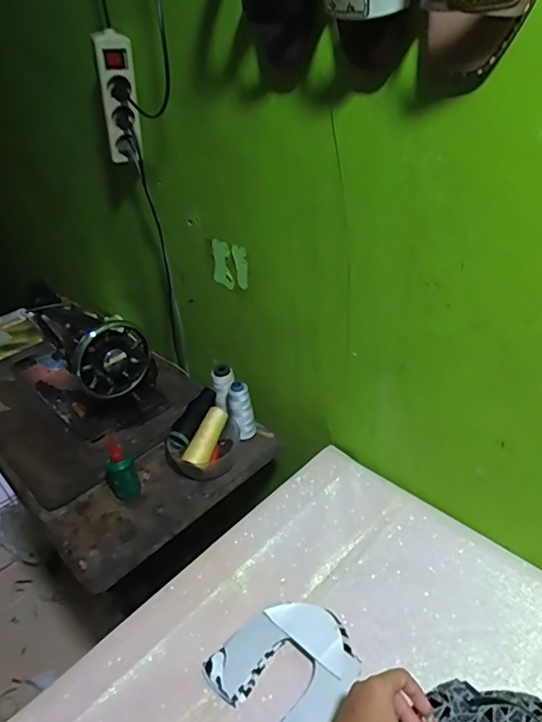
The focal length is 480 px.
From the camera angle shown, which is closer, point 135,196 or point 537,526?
point 537,526

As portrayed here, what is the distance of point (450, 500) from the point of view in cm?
70.5

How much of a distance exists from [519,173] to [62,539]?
0.75 metres

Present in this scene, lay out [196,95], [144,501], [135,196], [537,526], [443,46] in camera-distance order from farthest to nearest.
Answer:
1. [135,196]
2. [144,501]
3. [196,95]
4. [537,526]
5. [443,46]

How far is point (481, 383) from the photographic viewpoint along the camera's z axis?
22.35 inches

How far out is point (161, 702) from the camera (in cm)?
54.0

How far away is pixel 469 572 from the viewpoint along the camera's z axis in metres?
0.64

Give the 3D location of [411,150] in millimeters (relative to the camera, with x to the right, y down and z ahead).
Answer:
(144, -215, 494)

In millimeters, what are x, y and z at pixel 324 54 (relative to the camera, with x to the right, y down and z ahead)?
(57, -323, 510)

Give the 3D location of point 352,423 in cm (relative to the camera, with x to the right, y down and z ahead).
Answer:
(13.4, 10.3, 79.7)

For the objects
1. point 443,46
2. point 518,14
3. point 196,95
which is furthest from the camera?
point 196,95

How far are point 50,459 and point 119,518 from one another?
0.19 m

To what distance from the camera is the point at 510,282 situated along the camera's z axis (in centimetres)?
49.1

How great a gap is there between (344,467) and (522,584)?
289 millimetres

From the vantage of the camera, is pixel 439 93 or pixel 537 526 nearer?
pixel 439 93

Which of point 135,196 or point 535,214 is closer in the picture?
point 535,214

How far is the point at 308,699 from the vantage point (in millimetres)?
521

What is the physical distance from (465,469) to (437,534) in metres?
0.11

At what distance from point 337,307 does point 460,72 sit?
335 millimetres

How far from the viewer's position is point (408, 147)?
0.50 m

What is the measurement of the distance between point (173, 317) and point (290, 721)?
751 mm

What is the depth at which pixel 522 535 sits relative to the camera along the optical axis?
634mm

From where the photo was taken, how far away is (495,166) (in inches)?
17.49
